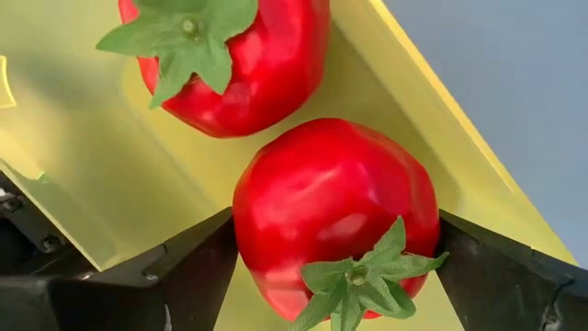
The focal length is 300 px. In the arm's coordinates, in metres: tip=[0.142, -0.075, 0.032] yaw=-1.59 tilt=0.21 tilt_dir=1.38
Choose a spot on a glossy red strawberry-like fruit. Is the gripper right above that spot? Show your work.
Glossy red strawberry-like fruit: pixel (335, 216)
Going straight down, the gripper lands at: (324, 221)
Error right in the picture ≈ 0.007 m
Error up in the picture ≈ 0.018 m
Picture right, in the arm's axes = (cos(yaw), sin(yaw)) = (cos(-1.59), sin(-1.59)) = (-0.019, -1.000)
Picture up, in the arm's axes = (-sin(yaw), cos(yaw)) = (1.000, -0.019)
Move = error right × picture right + error up × picture up = 0.007 × (-0.019, -1.000) + 0.018 × (1.000, -0.019) = (0.018, -0.007) m
Target = tip + move = (0.142, -0.075) + (0.018, -0.007) = (0.160, -0.082) m
Distance to move = √(0.018² + (-0.007)²) = 0.019 m
Lined up (within 0.02 m)? 0.019 < 0.02, so yes
